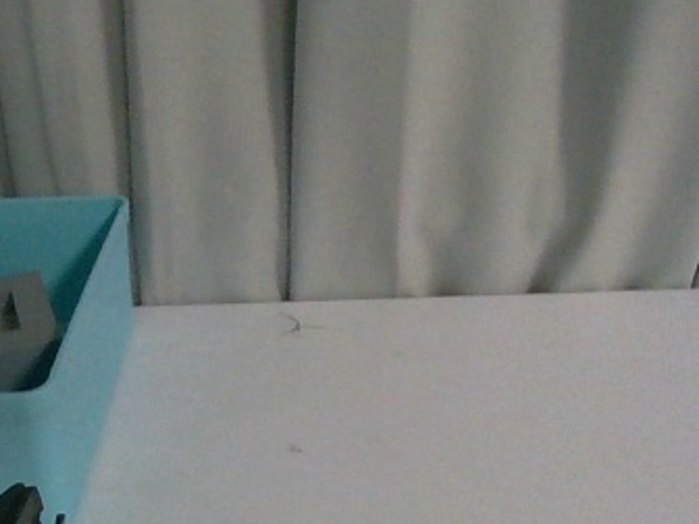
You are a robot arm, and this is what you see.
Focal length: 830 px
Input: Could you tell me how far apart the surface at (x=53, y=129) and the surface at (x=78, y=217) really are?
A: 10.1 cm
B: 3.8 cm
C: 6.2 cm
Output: C
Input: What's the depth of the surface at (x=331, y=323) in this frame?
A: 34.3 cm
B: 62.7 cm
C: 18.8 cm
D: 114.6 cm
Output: B
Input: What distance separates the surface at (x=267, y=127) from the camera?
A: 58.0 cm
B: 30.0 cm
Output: A
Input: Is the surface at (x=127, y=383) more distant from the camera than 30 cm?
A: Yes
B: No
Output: A
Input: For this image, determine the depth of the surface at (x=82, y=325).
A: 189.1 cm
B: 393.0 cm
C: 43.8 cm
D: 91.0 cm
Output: C
